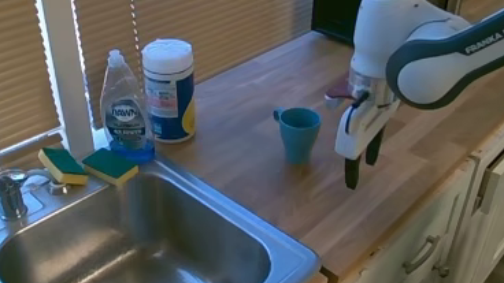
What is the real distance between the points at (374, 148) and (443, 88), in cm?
30.6
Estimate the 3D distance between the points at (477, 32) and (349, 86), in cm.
24.7
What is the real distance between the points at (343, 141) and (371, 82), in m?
0.102
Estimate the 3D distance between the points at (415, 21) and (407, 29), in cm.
1.6
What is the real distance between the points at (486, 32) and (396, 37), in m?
0.154
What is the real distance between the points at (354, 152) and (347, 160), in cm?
6.8
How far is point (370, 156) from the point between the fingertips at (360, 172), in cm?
4.2
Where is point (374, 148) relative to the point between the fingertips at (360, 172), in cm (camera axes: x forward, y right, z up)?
0.8, 2.7, 4.4
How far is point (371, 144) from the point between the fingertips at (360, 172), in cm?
5.7
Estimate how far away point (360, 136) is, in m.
0.871
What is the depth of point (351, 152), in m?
0.870
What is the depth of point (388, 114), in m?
0.960
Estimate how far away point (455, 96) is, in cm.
72.9
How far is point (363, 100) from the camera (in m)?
0.866
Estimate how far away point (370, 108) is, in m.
0.873
